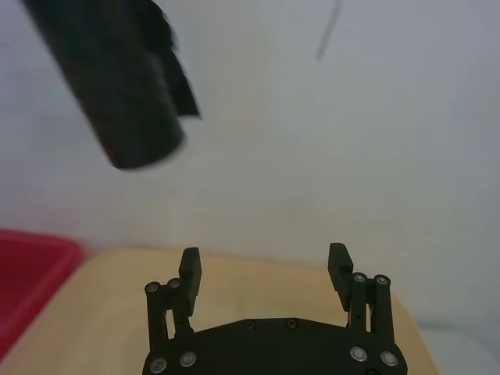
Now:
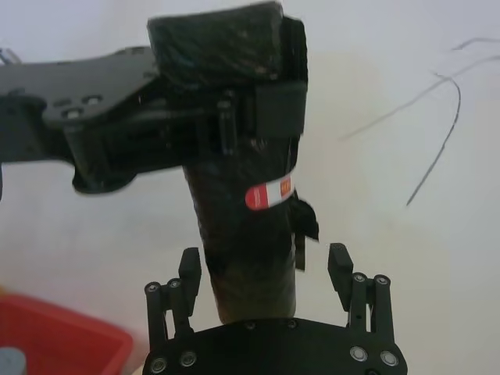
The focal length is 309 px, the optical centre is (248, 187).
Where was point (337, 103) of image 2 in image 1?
out of view
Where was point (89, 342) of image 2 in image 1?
[37, 254]
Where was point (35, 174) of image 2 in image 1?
out of view
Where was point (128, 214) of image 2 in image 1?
[41, 114]
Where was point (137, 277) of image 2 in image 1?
[69, 182]
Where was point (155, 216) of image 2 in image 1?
[70, 111]
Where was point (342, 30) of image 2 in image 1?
out of view
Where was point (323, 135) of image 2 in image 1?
out of view
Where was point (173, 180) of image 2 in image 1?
hidden
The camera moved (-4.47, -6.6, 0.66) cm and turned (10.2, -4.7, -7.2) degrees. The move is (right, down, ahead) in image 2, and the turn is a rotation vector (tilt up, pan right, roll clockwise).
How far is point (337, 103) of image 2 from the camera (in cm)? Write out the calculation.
Same point in image 1: out of view, so can't triangulate
Depth by eye: about 24.9 cm
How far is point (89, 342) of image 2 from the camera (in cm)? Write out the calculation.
Same point in image 1: (37, 254)
Lens distortion: small
Corrected for the turn = (37, 254) rotated by (-10.2, 4.7, 7.2) degrees = (54, 283)
Parallax in y = 283 - 342 = -59 px
Pixels from centre = 283 - 187 = 96 px
Depth = (focal length * move down - pixels from centre * move ahead) / parallax = (309 * (-6.6) - 96 * 0.66) / (-59) = (-2039.4 - 63.36) / (-59) = -2102.76 / (-59) = 35.6 cm
